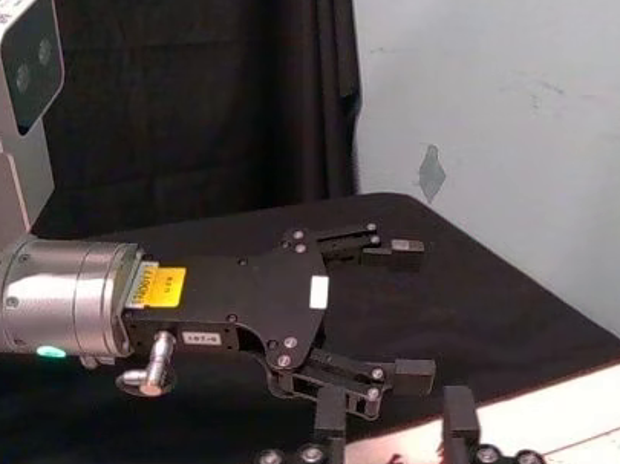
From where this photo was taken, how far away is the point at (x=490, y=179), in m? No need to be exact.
The depth is 0.60 meters.
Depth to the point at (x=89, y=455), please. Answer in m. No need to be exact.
I'd say 0.38 meters.
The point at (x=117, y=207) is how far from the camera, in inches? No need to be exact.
Roughly 33 inches from the viewpoint.
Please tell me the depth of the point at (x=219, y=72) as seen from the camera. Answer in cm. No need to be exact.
The camera is 84 centimeters from the point at (x=219, y=72).
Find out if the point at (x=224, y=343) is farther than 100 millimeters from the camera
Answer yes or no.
yes
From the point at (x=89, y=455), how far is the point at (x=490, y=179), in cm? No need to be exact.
Straight line: 43 centimeters.
